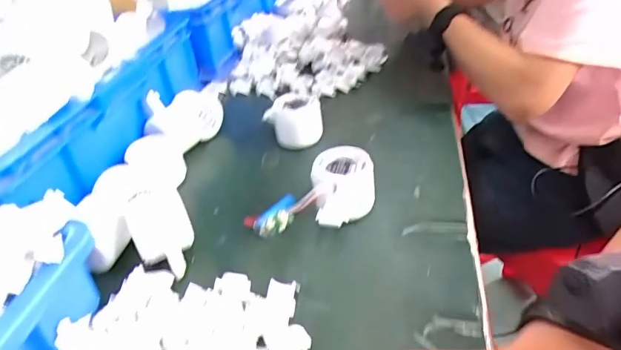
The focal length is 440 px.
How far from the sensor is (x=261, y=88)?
0.70 meters

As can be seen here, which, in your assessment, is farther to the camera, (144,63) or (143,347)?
(144,63)

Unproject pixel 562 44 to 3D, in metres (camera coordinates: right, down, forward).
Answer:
(0.291, -0.150, 0.513)

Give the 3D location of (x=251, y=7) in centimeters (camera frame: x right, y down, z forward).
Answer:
(-12.6, -35.8, 95.0)

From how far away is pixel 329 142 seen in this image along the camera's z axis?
0.57m

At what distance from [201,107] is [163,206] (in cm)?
19.5

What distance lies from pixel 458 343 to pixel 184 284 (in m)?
0.24

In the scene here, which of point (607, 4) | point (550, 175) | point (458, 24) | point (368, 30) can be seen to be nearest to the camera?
point (607, 4)

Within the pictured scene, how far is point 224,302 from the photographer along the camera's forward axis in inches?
14.00

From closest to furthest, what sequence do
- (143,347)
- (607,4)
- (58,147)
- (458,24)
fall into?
1. (143,347)
2. (58,147)
3. (607,4)
4. (458,24)

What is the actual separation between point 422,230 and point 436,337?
113 mm

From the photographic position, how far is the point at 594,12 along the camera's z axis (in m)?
0.51

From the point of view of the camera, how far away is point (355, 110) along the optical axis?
62.5 centimetres

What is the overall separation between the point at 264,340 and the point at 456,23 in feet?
1.54

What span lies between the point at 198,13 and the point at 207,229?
14.32 inches

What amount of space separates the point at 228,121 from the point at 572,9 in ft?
1.51

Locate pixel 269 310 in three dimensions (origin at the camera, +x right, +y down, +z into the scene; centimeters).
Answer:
(-3.2, 10.6, 34.7)

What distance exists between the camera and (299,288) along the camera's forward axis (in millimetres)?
373

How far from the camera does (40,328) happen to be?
0.30 metres

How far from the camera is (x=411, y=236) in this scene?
412mm

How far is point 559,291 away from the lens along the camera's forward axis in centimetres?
22.1

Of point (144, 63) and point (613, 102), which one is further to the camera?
point (613, 102)
